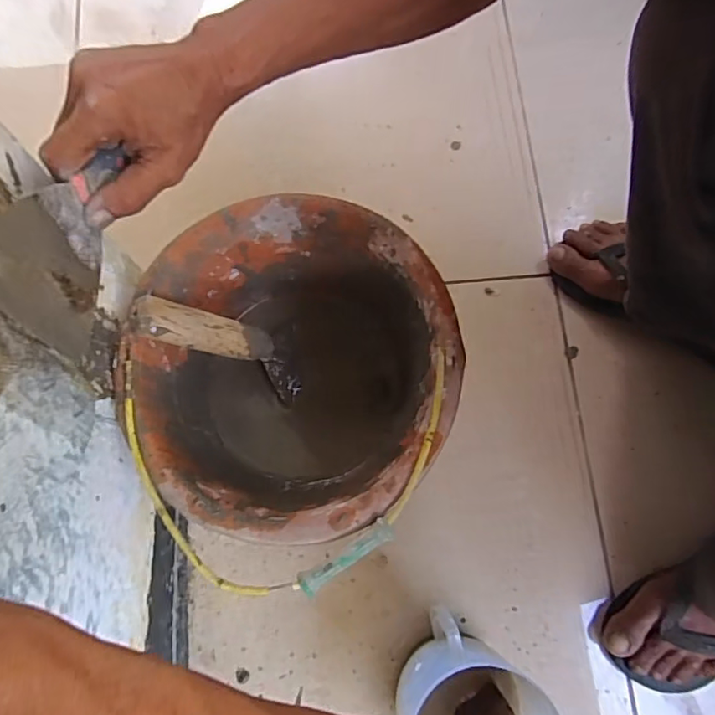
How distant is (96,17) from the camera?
757 millimetres

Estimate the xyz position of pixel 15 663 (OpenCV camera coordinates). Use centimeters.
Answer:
(-9.4, 8.4, 15.0)

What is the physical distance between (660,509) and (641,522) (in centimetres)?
2.7

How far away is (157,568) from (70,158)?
380 millimetres

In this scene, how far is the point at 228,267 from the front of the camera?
52.5 centimetres

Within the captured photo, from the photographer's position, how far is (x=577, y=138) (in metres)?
0.740

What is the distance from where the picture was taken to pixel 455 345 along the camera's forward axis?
0.447 metres

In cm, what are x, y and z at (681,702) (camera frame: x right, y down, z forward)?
(32.9, 35.1, 55.5)

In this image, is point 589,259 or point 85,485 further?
point 589,259

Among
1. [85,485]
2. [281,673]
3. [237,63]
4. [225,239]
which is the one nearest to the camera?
[237,63]

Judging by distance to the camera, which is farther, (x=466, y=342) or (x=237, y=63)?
(x=466, y=342)

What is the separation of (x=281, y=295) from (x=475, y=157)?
1.094 feet

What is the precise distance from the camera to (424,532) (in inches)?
23.58

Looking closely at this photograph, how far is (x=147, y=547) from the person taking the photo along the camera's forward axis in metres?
0.504

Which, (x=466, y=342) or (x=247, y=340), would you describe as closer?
(x=247, y=340)

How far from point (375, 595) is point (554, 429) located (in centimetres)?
27.0

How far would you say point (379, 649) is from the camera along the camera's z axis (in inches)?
22.12

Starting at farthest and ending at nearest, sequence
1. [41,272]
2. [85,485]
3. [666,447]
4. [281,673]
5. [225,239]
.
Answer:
1. [666,447]
2. [281,673]
3. [225,239]
4. [85,485]
5. [41,272]

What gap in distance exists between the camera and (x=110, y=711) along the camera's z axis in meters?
0.150

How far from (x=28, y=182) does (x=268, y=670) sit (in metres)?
0.495

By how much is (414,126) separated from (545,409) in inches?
15.96

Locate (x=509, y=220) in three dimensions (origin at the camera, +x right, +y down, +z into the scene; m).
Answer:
(0.194, -0.175, 0.698)

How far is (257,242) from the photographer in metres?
0.514
